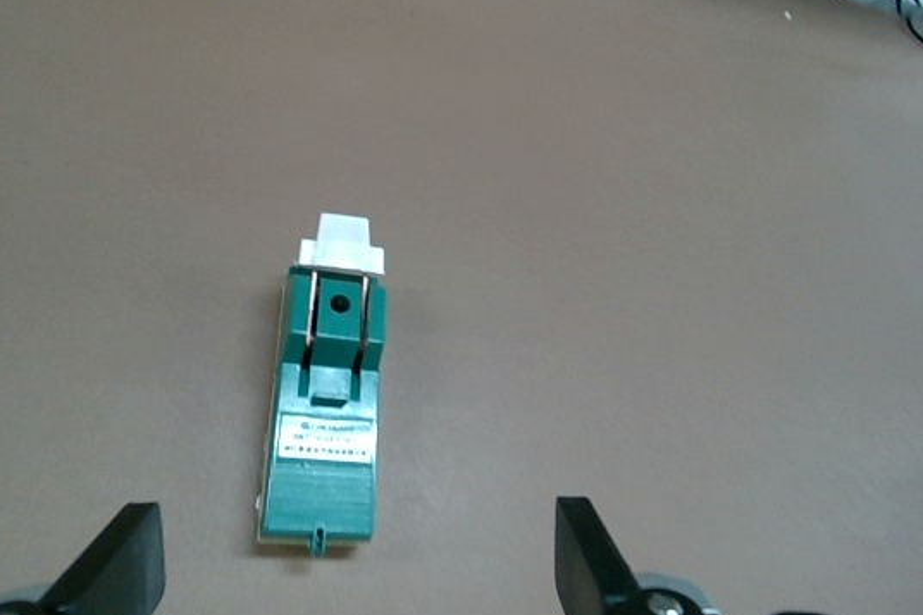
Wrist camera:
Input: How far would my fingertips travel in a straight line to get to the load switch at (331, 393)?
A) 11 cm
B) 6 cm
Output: A
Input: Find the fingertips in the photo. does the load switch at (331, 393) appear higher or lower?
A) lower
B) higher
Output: B
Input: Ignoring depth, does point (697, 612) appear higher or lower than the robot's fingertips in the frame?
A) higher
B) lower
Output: B
